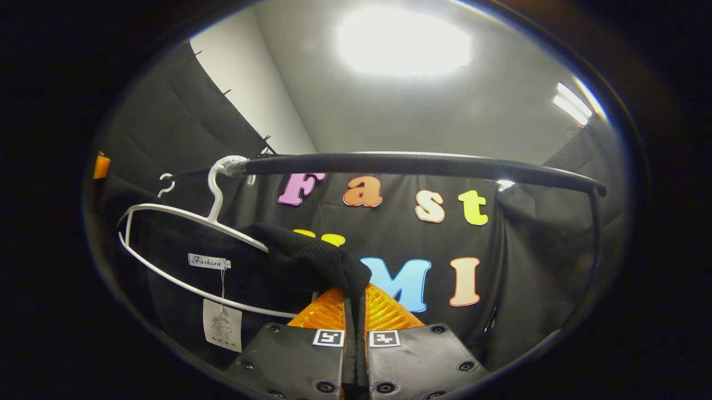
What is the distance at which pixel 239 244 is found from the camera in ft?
0.53

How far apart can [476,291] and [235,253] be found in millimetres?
942

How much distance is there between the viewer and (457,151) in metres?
2.30

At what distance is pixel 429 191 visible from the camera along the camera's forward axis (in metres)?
1.00

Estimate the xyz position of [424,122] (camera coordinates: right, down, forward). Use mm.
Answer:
(891, -1227, 2032)

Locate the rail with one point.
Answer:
(423,165)

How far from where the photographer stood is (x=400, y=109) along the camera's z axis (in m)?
1.93

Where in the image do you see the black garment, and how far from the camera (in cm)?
[311, 266], 12.8 cm

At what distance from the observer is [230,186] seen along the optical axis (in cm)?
101.5

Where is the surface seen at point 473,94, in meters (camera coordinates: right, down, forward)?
(1.351, -1.444, 1.368)

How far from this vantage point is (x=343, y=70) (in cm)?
149.3

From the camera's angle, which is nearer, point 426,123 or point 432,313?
point 432,313

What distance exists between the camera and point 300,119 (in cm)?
231.3

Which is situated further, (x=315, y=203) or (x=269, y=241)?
(x=315, y=203)

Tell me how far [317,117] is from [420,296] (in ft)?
8.68

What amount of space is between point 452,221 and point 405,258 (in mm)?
351

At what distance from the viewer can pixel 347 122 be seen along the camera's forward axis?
2.31 metres

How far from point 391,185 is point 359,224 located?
1.127 ft

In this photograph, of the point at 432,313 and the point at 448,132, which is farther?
the point at 448,132
